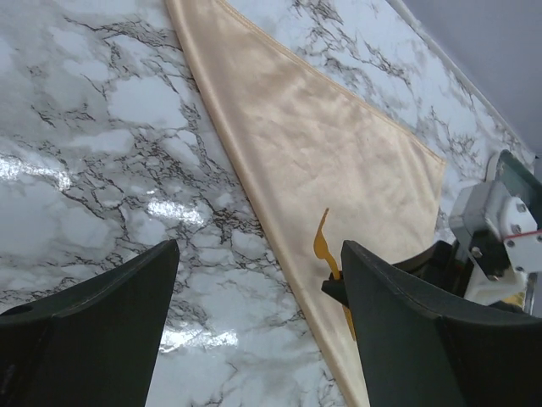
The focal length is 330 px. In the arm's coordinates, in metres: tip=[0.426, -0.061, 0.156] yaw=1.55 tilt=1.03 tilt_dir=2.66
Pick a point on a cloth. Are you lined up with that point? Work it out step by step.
Cloth: at (309, 148)
Going straight down, the gripper lands at: (160, 231)
Error right in the image: about 0.154 m
Error up in the image: about 0.080 m
Image right, in the arm's axes = (cos(yaw), sin(yaw)) = (cos(1.55), sin(1.55)) = (0.021, 1.000)
Image up, in the arm's axes = (-sin(yaw), cos(yaw)) = (-1.000, 0.021)
Move = error right * image right + error up * image up = 0.154 * (0.021, 1.000) + 0.080 * (-1.000, 0.021) = (-0.077, 0.156) m
New position = tip + move = (0.426, -0.061) + (-0.077, 0.156) = (0.349, 0.095) m
Distance to move = sqrt((-0.077)^2 + 0.156^2) = 0.174 m
Lined up (within 0.02 m)? 0.174 >= 0.02, so no
